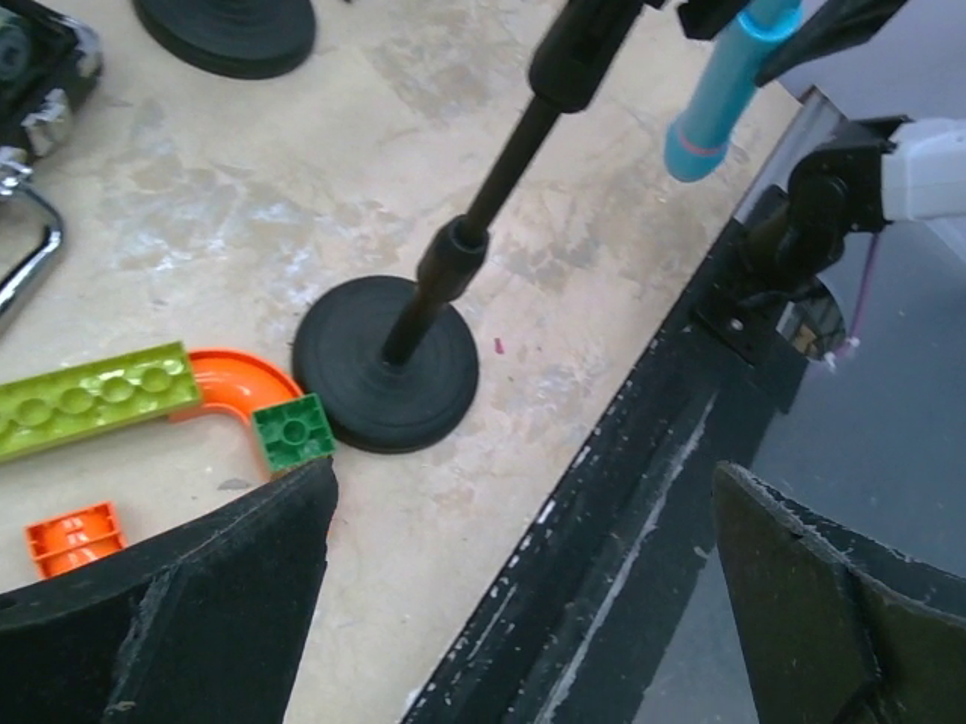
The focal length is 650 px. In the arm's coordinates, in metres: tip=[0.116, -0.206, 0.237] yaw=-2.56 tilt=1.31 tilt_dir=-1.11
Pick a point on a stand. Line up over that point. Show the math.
Stand: pixel (385, 347)
Where the gripper would land: (350, 586)
Gap right in the picture ~ -0.002 m
Gap up in the picture ~ 0.126 m
Picture right, in the arm's axes = (cos(yaw), sin(yaw)) = (cos(-2.56), sin(-2.56)) = (-0.836, -0.549)
Picture up, in the arm's axes = (-sin(yaw), cos(yaw)) = (0.549, -0.836)
Move = gap right * picture right + gap up * picture up = -0.002 * (-0.836, -0.549) + 0.126 * (0.549, -0.836) = (0.071, -0.104) m
Goal = tip + move = (0.116, -0.206) + (0.071, -0.104) = (0.187, -0.310) m
Distance to move = sqrt(0.071**2 + (-0.104)**2) = 0.126 m
Lined up before the move (within 0.02 m)? 0.126 >= 0.02, so no
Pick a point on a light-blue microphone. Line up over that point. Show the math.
Light-blue microphone: pixel (710, 139)
Where the gripper would land: (350, 586)
Gap right in the picture ~ 0.164 m
Gap up in the picture ~ 0.266 m
Picture right, in the arm's axes = (cos(yaw), sin(yaw)) = (cos(-2.56), sin(-2.56)) = (-0.836, -0.549)
Picture up, in the arm's axes = (-sin(yaw), cos(yaw)) = (0.549, -0.836)
Move = gap right * picture right + gap up * picture up = 0.164 * (-0.836, -0.549) + 0.266 * (0.549, -0.836) = (0.009, -0.312) m
Goal = tip + move = (0.116, -0.206) + (0.009, -0.312) = (0.125, -0.518) m
Distance to move = sqrt(0.009**2 + (-0.312)**2) = 0.312 m
Lined up before the move (within 0.02 m)? 0.312 >= 0.02, so no
